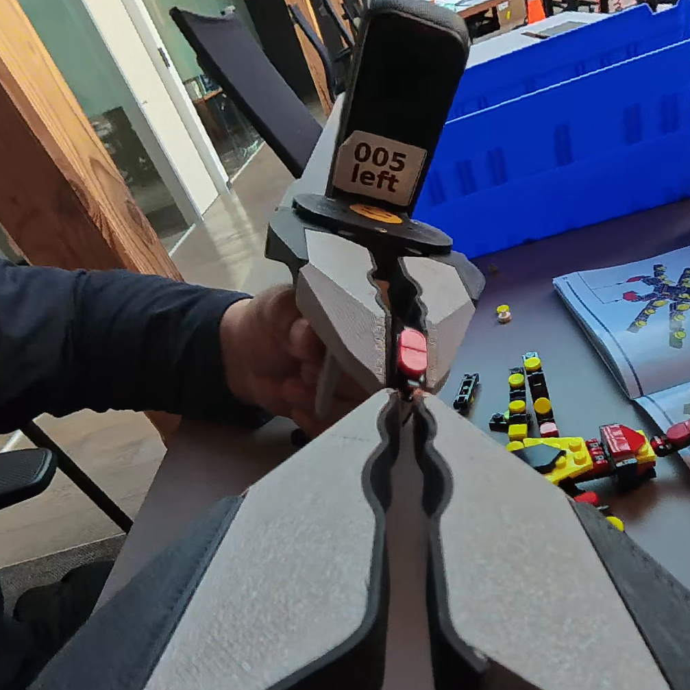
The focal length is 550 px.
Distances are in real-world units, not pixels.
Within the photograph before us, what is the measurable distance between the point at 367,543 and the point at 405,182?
23.0cm

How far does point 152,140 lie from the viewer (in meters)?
4.847

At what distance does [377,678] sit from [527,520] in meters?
0.034

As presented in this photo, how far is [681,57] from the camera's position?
0.365 metres

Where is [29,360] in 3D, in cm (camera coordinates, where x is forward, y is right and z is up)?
(41.2, -21.3, -1.7)

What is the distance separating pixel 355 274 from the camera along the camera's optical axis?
0.201m

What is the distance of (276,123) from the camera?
119.1 cm

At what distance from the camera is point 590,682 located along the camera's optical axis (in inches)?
2.24

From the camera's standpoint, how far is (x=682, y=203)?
0.410 m

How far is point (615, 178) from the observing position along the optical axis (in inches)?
16.22

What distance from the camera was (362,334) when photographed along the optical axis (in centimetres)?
16.8

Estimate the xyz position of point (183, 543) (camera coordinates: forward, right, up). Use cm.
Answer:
(8.6, -2.5, -3.2)

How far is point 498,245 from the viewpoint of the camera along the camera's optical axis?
0.455 metres

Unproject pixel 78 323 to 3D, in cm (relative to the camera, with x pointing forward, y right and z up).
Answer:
(42.3, -18.3, 0.9)
